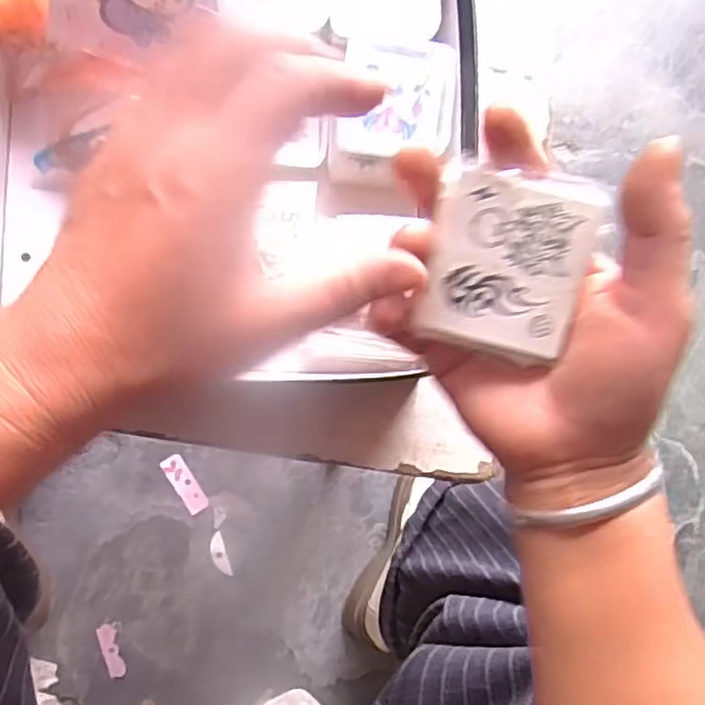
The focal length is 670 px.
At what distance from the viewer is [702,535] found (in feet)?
2.879

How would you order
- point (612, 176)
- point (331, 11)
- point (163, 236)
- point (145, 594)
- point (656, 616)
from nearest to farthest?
1. point (163, 236)
2. point (656, 616)
3. point (331, 11)
4. point (145, 594)
5. point (612, 176)

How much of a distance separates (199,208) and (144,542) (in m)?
0.615

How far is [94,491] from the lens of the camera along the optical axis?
710 millimetres

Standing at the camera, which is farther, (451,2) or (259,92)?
(451,2)

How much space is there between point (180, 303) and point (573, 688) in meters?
0.217

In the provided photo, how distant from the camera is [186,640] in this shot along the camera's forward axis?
28.00 inches

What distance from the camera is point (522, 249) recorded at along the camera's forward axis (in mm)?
254

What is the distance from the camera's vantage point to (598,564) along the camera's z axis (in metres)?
0.261

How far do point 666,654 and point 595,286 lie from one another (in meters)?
0.142

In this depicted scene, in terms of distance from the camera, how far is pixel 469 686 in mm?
372

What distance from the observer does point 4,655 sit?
0.344m

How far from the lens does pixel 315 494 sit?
768 mm

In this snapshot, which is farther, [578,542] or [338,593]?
[338,593]

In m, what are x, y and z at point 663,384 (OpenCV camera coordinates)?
(0.109, 0.012, 0.247)

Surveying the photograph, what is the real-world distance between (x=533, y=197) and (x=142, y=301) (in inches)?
5.75

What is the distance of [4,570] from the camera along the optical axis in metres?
0.368

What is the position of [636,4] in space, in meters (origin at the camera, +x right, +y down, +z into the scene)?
(0.363, -0.447, 0.927)

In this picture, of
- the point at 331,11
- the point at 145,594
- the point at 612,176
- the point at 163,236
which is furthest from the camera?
the point at 612,176

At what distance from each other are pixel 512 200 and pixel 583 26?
0.771 meters

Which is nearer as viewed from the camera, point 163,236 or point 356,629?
point 163,236

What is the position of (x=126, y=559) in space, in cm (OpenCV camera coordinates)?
(-24.8, 22.7, 70.8)

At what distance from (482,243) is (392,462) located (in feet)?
0.471
